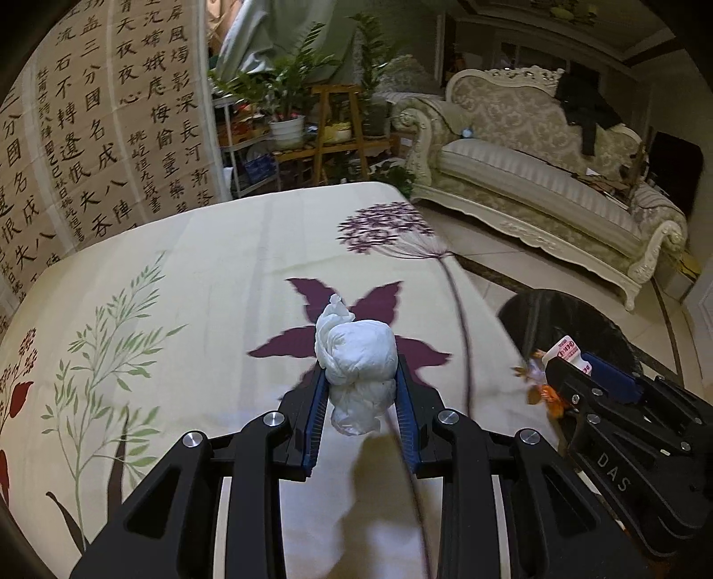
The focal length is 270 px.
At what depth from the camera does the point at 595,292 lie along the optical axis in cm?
112.7

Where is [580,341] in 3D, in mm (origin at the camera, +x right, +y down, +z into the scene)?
(365, 70, 339)

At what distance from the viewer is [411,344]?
0.188m

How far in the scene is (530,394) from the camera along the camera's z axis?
0.503 ft

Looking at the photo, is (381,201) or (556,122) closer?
(381,201)

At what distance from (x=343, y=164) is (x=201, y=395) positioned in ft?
4.092

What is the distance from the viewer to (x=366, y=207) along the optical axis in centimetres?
33.1

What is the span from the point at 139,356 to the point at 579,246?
1.692 m

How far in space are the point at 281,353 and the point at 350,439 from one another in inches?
3.00

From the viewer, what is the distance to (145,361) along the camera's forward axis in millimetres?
169

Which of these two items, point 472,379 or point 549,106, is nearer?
point 472,379

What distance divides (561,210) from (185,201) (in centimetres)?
167.2

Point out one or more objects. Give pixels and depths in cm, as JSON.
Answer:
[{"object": "crumpled white tissue wad", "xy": [356, 361], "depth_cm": 10.1}, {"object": "cream floral-print cloth", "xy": [200, 276], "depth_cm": 24.2}]

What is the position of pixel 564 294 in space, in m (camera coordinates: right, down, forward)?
(0.321, -0.008, 0.342)

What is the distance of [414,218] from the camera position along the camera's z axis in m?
0.309

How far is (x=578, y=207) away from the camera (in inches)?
38.54

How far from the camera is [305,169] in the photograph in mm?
1257

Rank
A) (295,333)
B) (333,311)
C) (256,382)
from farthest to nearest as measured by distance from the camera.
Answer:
(295,333) → (256,382) → (333,311)
